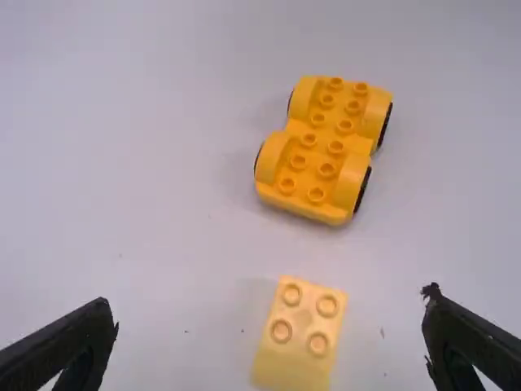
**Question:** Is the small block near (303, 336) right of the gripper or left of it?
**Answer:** right

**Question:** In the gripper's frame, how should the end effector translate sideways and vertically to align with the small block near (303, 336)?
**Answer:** 0.5 in to the right / 1.3 in down

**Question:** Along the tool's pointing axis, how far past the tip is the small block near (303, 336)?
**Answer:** 0.8 in

